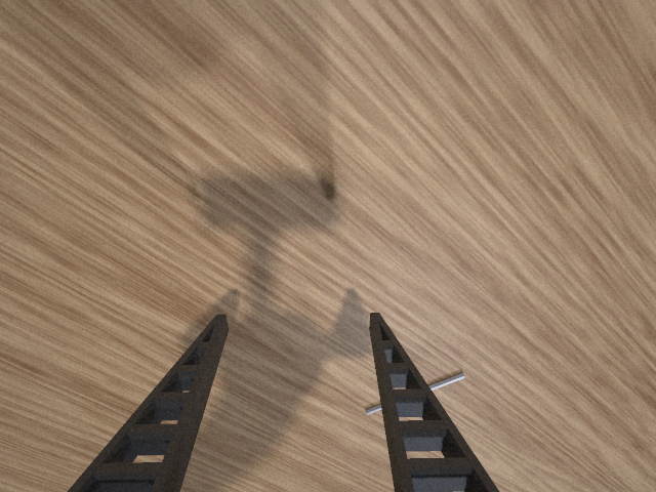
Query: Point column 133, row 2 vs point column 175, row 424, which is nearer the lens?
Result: point column 175, row 424
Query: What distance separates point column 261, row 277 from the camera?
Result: 18.6 cm
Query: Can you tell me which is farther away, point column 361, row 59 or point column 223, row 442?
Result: point column 223, row 442
